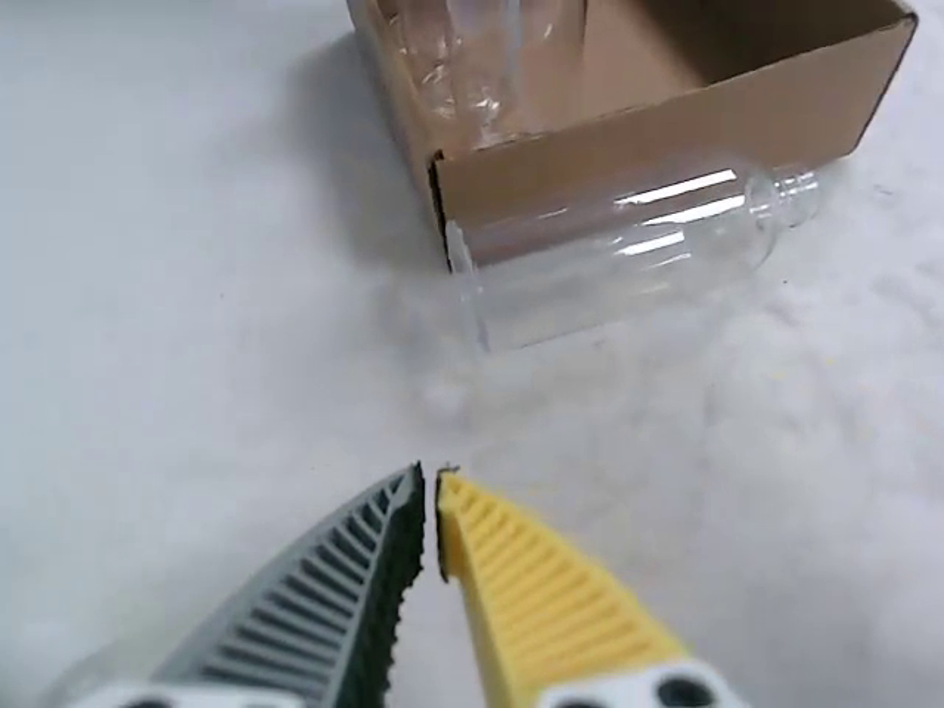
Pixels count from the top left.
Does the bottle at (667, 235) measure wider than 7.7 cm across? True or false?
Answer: false
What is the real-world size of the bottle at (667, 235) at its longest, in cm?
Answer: roughly 13 cm
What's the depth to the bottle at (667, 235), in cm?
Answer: roughly 23 cm
